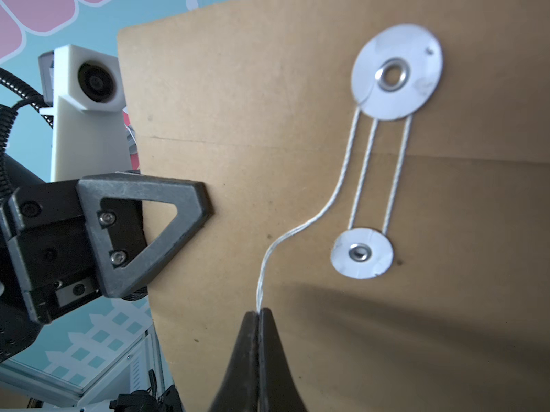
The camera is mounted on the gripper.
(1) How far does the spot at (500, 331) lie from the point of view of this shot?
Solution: about 8.9 centimeters
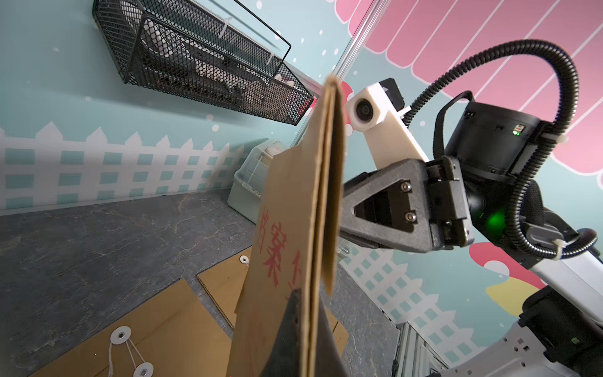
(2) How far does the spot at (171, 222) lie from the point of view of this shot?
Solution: about 52.5 centimeters
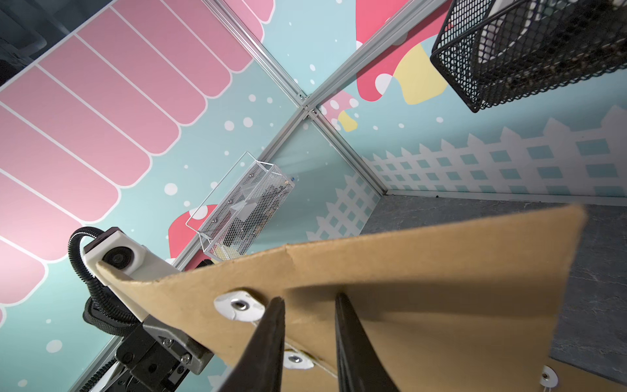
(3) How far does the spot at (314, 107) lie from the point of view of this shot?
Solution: about 70.3 centimeters
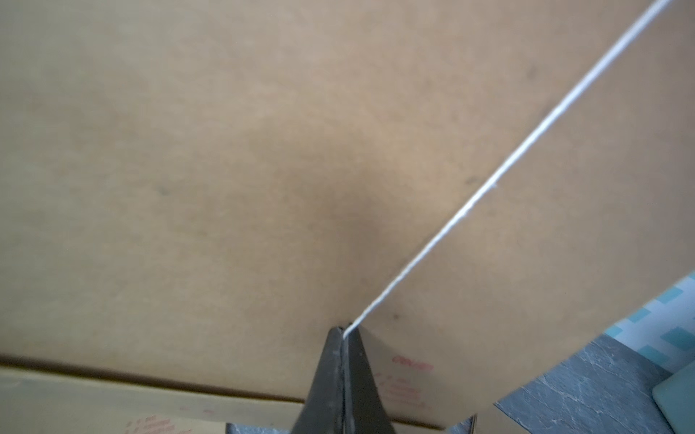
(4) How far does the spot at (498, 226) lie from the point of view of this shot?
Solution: about 7.0 centimeters
